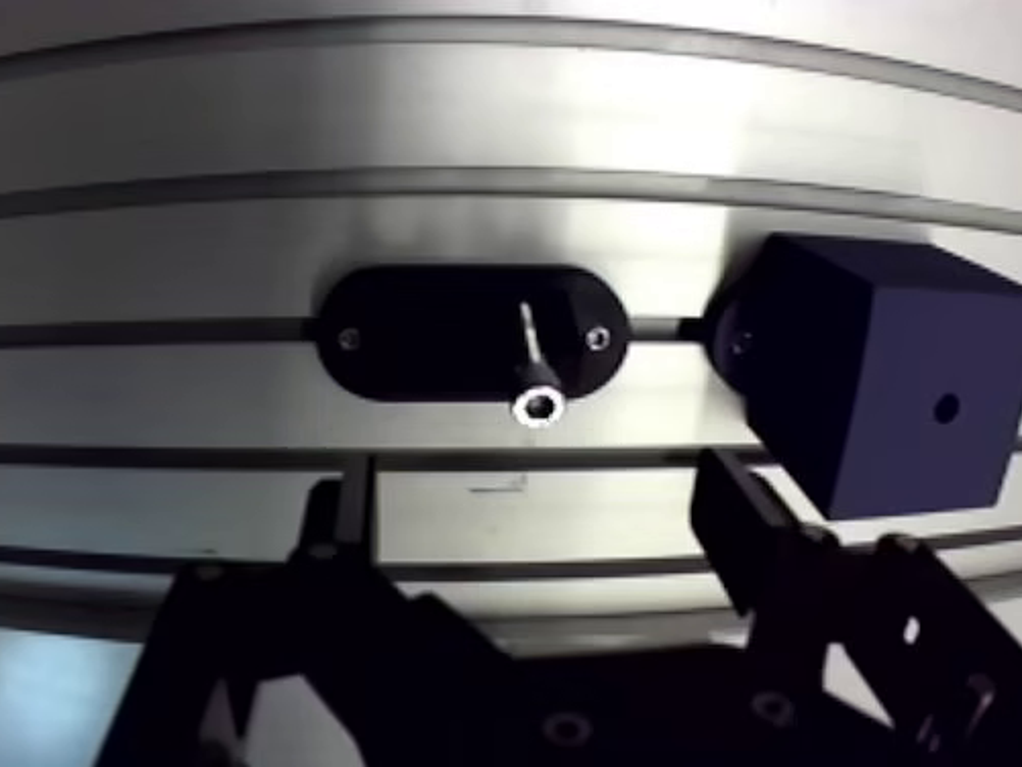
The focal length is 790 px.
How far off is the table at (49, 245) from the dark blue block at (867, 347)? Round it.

Somewhere around 10 inches.

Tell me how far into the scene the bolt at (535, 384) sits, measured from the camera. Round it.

The camera is 8 inches from the bolt at (535, 384).

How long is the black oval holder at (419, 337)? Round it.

I'd guess 4 inches.

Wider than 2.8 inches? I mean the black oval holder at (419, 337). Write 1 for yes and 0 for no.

0

